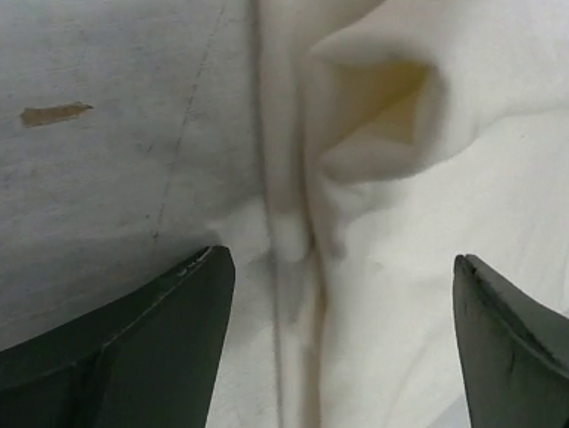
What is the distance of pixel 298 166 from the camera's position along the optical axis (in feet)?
0.52

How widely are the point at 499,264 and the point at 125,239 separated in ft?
0.59

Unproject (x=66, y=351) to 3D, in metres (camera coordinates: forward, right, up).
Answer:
(0.087, -0.030, -0.019)

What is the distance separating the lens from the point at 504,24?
13.5cm

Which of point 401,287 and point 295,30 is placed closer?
point 295,30

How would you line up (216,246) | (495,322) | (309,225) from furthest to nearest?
(309,225), (216,246), (495,322)

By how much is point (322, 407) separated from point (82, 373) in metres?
0.15

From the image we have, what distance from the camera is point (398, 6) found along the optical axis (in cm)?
13.3

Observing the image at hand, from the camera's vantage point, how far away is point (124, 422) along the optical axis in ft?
0.30

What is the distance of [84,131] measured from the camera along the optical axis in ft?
0.38

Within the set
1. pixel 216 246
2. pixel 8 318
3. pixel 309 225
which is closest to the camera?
pixel 8 318

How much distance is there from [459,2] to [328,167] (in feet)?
0.17

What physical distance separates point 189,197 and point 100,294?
29mm

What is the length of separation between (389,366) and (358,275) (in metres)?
0.05

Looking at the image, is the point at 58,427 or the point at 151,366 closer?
the point at 58,427

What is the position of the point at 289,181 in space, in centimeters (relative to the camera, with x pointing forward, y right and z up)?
(15.9, 0.2, 0.9)

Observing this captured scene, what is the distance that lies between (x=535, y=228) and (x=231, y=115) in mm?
186

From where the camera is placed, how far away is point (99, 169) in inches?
4.80

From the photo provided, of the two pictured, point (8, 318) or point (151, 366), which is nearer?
point (151, 366)

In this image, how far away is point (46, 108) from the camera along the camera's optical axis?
0.11 metres

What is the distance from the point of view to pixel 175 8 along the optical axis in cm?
11.6

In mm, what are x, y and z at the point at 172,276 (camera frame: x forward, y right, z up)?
(125, -23, -13)

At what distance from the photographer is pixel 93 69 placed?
0.366 ft
